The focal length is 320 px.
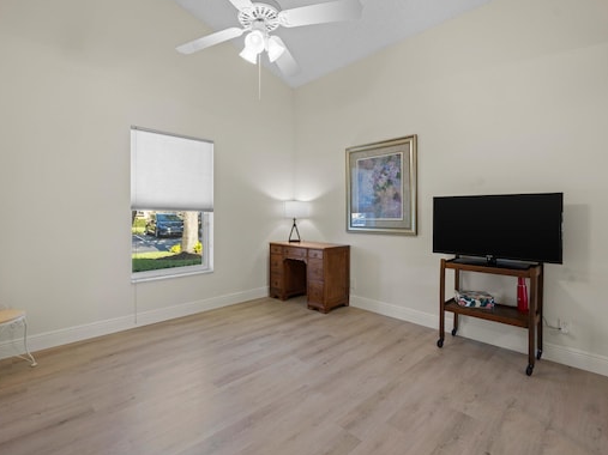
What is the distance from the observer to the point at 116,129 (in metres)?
3.17

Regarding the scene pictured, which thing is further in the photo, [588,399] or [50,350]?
[50,350]

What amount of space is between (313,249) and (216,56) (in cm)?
275

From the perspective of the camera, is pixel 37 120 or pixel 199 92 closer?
pixel 37 120

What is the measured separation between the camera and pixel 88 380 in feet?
7.65

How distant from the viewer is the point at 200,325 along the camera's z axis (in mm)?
3482

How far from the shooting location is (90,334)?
3.08 meters

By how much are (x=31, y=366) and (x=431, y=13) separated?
4.80m

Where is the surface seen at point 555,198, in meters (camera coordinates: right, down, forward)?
(1.89, -0.23, 2.48)

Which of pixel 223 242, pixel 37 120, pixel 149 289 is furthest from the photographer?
pixel 223 242

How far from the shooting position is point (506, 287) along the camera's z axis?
2976 millimetres

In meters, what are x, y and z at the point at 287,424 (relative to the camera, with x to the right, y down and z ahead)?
(-0.10, 1.16, 1.91)

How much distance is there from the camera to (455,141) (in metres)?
3.25

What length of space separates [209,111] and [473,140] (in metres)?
3.00

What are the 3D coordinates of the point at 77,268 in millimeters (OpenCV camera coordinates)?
(-2192, 395, 2995)

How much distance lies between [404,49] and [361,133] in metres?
1.02

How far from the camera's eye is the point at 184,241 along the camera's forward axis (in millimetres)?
3994

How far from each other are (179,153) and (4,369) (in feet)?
8.27

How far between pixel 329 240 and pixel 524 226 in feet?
7.83

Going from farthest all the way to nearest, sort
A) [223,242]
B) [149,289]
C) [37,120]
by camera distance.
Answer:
[223,242] > [149,289] > [37,120]

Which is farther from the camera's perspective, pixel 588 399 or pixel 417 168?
pixel 417 168

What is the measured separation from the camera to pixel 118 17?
3.12 meters

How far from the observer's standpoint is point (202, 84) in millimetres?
3832
